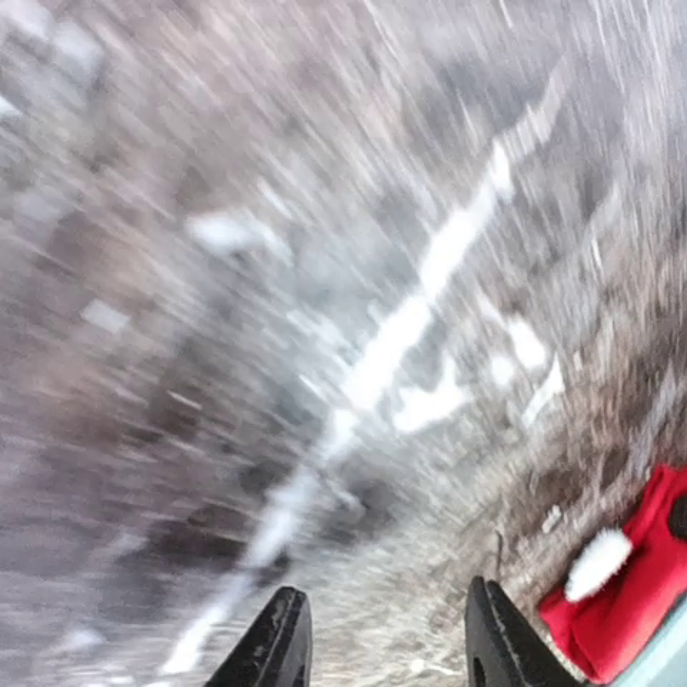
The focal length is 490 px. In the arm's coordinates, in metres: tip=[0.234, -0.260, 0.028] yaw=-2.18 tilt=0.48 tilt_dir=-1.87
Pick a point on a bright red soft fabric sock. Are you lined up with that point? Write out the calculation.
Bright red soft fabric sock: at (600, 630)
Where the gripper would land: (350, 551)
Error right in the image ~ 0.082 m
Error up in the image ~ -0.060 m
Image right, in the arm's axes = (cos(yaw), sin(yaw)) = (cos(-2.18), sin(-2.18)) = (-0.572, -0.820)
Image up, in the arm's axes = (-sin(yaw), cos(yaw)) = (0.820, -0.572)
Move = error right * image right + error up * image up = 0.082 * (-0.572, -0.820) + (-0.060) * (0.820, -0.572) = (-0.096, -0.033) m
Target = tip + move = (0.234, -0.260) + (-0.096, -0.033) = (0.138, -0.293) m
Length of the move = sqrt((-0.096)**2 + (-0.033)**2) = 0.102 m
Lined up (within 0.02 m)? 0.102 >= 0.02, so no
